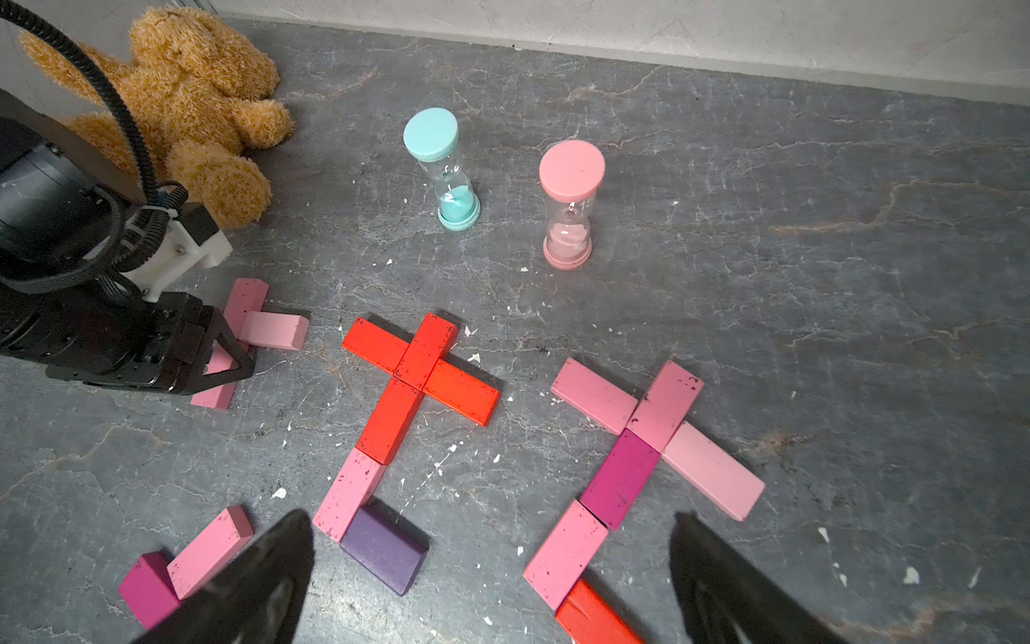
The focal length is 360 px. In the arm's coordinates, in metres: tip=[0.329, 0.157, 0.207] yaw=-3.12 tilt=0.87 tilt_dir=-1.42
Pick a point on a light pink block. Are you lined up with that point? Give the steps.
Light pink block: pixel (695, 457)
Spot straight below the gripper: (536, 499)
Offset right in the image ≈ 0.113 m
Offset up in the image ≈ 0.027 m
Image right, in the arm's axes = (cos(yaw), sin(yaw)) = (cos(-3.12), sin(-3.12)) = (-1.000, -0.022)
Image up, in the arm's axes = (-sin(yaw), cos(yaw)) = (0.022, -1.000)
Move = offset right * image right + offset up * image up = 0.113 * (-1.000, -0.022) + 0.027 * (0.022, -1.000) = (-0.112, -0.029) m
Target = tip + move = (0.329, 0.157) + (-0.112, -0.029) = (0.217, 0.128) m
Distance to move = sqrt((-0.112)^2 + (-0.029)^2) = 0.116 m
Lined up (within 0.02 m)? 0.116 >= 0.02, so no
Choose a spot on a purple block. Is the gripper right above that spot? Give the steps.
Purple block: pixel (613, 490)
Spot straight below the gripper: (536, 499)
Offset right in the image ≈ 0.055 m
Offset up in the image ≈ 0.006 m
Image right, in the arm's axes = (cos(yaw), sin(yaw)) = (cos(-3.12), sin(-3.12)) = (-1.000, -0.022)
Image up, in the arm's axes = (-sin(yaw), cos(yaw)) = (0.022, -1.000)
Move = offset right * image right + offset up * image up = 0.055 * (-1.000, -0.022) + 0.006 * (0.022, -1.000) = (-0.055, -0.007) m
Target = tip + move = (0.329, 0.157) + (-0.055, -0.007) = (0.274, 0.150) m
Distance to move = sqrt((-0.055)^2 + (-0.007)^2) = 0.055 m
Lined up (within 0.02 m)? 0.055 >= 0.02, so no
